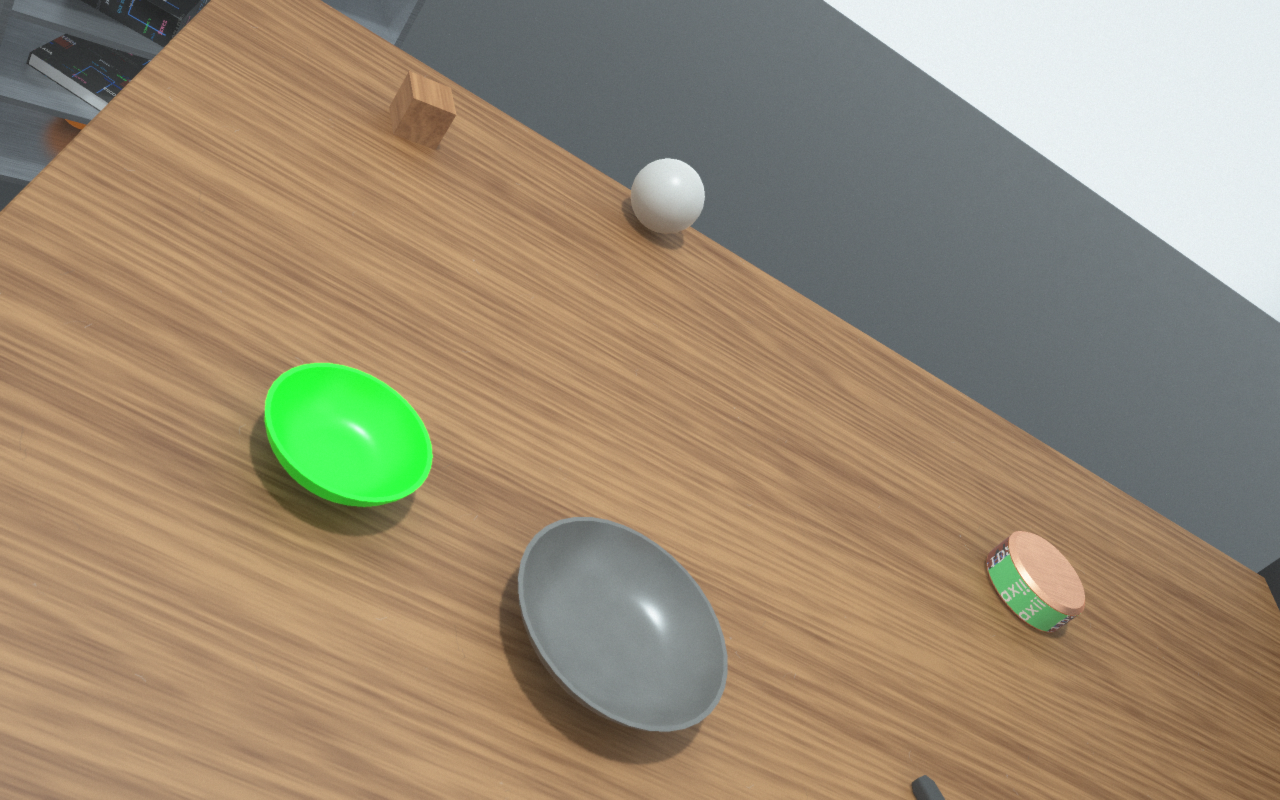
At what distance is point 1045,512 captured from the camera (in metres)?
1.16

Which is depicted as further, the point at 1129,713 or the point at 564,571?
the point at 1129,713

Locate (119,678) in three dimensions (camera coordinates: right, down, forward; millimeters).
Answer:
(-231, 124, 530)

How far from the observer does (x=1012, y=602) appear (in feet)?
3.25

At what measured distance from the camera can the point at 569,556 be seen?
0.72 m

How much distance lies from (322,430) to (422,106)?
0.35 meters

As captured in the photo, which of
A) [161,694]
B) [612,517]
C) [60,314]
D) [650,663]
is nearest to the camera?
[161,694]

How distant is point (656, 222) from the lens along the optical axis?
1.06 meters

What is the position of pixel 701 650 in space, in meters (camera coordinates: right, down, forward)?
(0.037, 0.152, 0.725)

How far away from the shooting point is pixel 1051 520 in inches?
45.51

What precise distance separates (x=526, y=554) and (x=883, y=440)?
48.7 cm

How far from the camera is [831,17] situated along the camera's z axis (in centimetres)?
498.1

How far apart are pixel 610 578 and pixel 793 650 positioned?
0.495ft

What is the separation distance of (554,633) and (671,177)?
1.607 feet

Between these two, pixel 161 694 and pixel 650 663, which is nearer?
pixel 161 694

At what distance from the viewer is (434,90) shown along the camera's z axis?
95.5cm

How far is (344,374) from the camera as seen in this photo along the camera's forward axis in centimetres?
69.9
